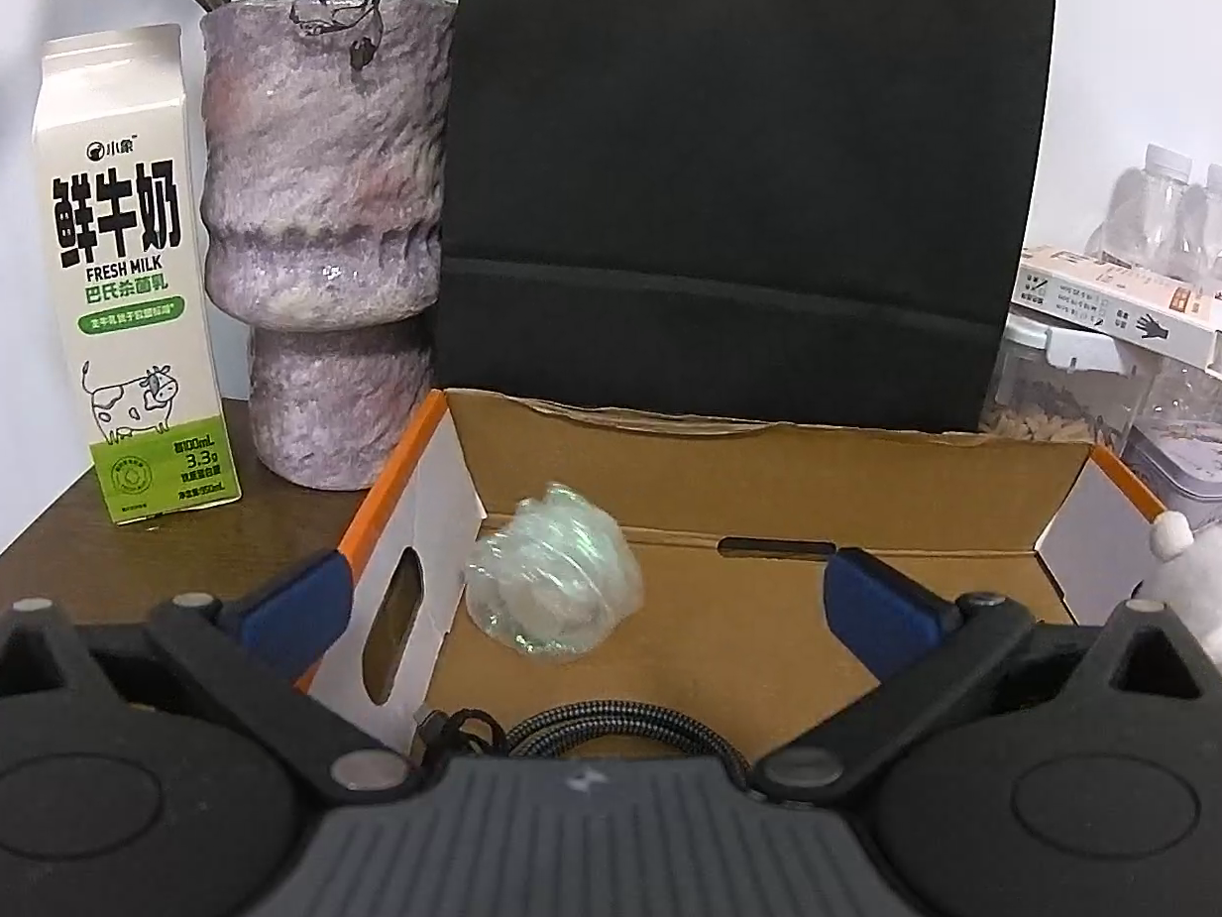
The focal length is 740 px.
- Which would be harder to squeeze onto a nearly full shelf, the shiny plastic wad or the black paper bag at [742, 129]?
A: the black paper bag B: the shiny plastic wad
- A
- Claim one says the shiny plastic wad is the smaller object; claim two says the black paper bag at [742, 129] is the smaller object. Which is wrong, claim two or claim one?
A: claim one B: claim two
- B
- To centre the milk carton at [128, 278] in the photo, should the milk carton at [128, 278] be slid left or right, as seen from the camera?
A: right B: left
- A
